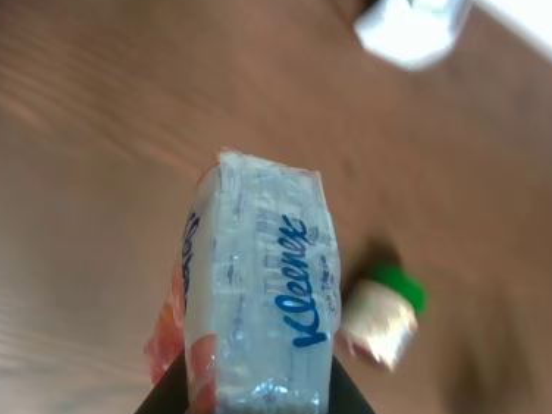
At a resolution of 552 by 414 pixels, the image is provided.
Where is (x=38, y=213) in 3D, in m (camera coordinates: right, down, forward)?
(-0.190, 0.005, 0.370)

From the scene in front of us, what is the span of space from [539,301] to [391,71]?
395 mm

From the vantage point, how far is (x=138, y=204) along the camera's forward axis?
41.0 cm

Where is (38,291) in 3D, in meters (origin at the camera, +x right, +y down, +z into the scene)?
(-0.190, 0.067, 0.370)

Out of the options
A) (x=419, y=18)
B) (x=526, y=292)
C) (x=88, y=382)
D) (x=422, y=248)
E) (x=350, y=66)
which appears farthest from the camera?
(x=526, y=292)

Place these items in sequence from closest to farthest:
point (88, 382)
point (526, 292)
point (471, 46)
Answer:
point (88, 382) → point (471, 46) → point (526, 292)

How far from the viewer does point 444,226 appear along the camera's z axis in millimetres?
592

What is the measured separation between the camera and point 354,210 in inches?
20.65

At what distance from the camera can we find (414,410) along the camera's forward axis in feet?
1.87

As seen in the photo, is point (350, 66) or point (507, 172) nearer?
point (350, 66)

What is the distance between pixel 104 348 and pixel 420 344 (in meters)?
0.36

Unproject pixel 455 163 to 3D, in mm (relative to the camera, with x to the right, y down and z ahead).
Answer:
(221, -54, 601)

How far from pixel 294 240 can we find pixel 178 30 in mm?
396

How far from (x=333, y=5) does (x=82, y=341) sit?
41.4 centimetres

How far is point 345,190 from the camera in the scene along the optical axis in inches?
20.42

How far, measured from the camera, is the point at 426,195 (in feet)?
1.90

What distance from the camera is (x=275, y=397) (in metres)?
0.07

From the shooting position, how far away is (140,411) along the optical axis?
0.214 feet

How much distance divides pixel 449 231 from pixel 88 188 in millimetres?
425

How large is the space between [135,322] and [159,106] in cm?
19.1

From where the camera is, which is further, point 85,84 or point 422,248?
point 422,248

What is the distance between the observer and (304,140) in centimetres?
49.2
